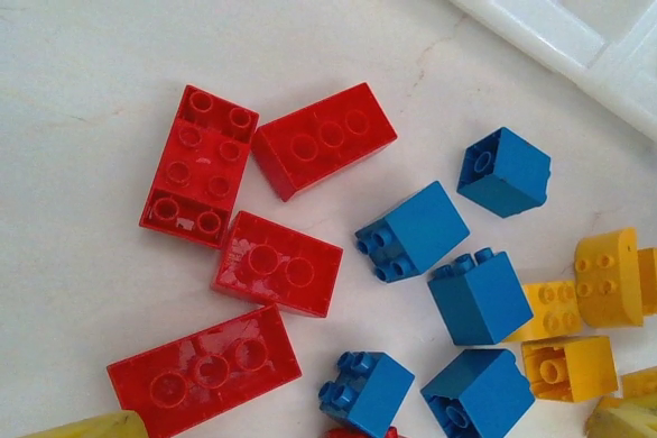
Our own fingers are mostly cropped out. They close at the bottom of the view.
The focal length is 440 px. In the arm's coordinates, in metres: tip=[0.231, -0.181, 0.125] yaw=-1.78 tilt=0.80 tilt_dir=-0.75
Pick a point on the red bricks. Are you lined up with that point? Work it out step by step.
Red bricks: at (204, 371)
Going straight down, the gripper lands at: (259, 402)
Error right in the image ≈ -0.021 m
Error up in the image ≈ 0.012 m
Image right, in the arm's axes = (cos(yaw), sin(yaw)) = (cos(-1.78), sin(-1.78)) = (-0.208, -0.978)
Image up, in the arm's axes = (-sin(yaw), cos(yaw)) = (0.978, -0.208)
Move = error right × image right + error up × image up = -0.021 × (-0.208, -0.978) + 0.012 × (0.978, -0.208) = (0.016, 0.018) m
New position = tip + move = (0.231, -0.181) + (0.016, 0.018) = (0.247, -0.163) m
Length of the move = √(0.016² + 0.018²) = 0.024 m
Lined up (within 0.02 m)? 0.024 ≥ 0.02, so no
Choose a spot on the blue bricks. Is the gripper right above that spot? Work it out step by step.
Blue bricks: at (480, 295)
Going straight down, the gripper lands at: (259, 402)
Error right in the image ≈ 0.104 m
Error up in the image ≈ 0.047 m
Image right, in the arm's axes = (cos(yaw), sin(yaw)) = (cos(-1.78), sin(-1.78)) = (-0.208, -0.978)
Image up, in the arm's axes = (-sin(yaw), cos(yaw)) = (0.978, -0.208)
Move = error right × image right + error up × image up = 0.104 × (-0.208, -0.978) + 0.047 × (0.978, -0.208) = (0.024, -0.111) m
New position = tip + move = (0.231, -0.181) + (0.024, -0.111) = (0.255, -0.292) m
Length of the move = √(0.024² + (-0.111)²) = 0.114 m
Lined up (within 0.02 m)? 0.114 ≥ 0.02, so no
